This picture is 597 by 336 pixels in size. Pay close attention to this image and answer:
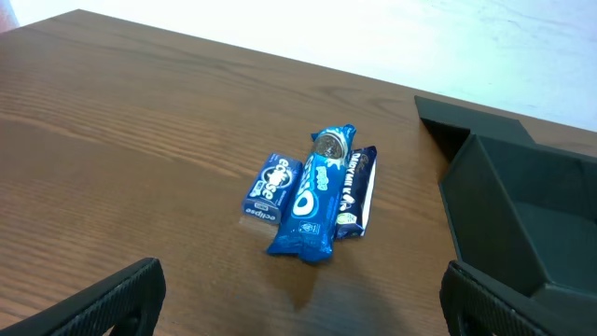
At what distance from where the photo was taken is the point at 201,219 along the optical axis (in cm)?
28.3

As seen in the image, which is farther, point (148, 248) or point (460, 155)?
point (460, 155)

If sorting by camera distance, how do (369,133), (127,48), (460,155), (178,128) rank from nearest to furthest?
(460,155) < (178,128) < (369,133) < (127,48)

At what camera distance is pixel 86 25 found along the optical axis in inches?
21.96

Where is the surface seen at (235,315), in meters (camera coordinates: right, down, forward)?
(-0.048, 0.110, 0.224)

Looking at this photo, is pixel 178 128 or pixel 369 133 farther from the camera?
pixel 369 133

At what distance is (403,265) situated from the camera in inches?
11.10

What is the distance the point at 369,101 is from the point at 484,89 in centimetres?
24.7

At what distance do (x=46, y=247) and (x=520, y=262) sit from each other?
36.5 centimetres

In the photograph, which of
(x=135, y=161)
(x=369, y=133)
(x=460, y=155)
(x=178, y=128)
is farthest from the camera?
(x=369, y=133)

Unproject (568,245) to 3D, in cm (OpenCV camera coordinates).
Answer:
(29.7, 8.6, 33.3)

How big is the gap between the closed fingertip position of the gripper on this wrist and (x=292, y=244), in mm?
157

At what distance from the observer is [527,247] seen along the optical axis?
21.9cm

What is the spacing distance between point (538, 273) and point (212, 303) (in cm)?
23.2

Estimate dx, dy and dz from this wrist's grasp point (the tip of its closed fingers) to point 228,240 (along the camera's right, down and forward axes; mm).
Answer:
(-64, 31, 176)

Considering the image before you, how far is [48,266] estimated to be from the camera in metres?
0.228

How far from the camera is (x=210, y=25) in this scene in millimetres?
591

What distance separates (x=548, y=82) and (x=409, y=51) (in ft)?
0.861

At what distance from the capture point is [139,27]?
1.940 ft

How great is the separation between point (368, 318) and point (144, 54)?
1.705 ft

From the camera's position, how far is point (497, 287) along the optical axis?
7.4 cm

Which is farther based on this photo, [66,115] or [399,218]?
[66,115]

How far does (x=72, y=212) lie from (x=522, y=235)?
371mm

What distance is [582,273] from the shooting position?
12.09 inches

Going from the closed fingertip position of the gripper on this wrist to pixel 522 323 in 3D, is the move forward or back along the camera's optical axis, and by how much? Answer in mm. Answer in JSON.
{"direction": "back", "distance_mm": 34}

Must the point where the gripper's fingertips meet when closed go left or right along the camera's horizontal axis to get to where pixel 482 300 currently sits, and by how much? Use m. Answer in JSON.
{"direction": "right", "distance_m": 0.046}

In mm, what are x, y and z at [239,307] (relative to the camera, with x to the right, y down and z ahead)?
(-47, 106, 229)
